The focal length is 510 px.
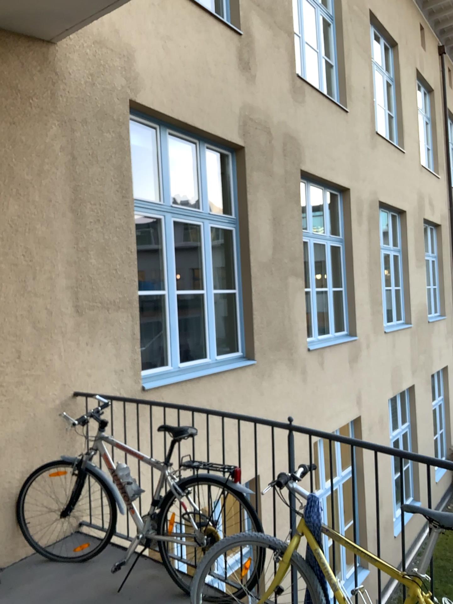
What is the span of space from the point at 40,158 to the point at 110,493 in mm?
2356

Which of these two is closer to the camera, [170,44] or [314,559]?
[314,559]

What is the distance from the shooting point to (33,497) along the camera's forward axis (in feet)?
11.5

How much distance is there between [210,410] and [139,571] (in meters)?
1.22

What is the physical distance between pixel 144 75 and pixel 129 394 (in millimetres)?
2820

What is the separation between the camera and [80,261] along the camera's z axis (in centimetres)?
389

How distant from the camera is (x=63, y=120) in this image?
3.80m

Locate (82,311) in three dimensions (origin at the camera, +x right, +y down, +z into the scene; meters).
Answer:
(-1.10, 0.12, 3.89)

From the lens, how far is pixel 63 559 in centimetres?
330

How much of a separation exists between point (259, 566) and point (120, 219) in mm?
2922

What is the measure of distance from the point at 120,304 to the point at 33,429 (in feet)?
4.01

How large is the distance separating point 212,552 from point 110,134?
3.26 m

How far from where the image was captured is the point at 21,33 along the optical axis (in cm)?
350

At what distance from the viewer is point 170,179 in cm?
500

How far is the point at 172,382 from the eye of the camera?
4.88m

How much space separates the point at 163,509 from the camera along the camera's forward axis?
3.04 m

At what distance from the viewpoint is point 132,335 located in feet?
14.2

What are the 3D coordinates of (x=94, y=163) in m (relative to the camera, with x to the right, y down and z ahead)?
(-1.05, -1.06, 4.05)

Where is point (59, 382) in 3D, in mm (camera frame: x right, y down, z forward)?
(-1209, 630, 3678)
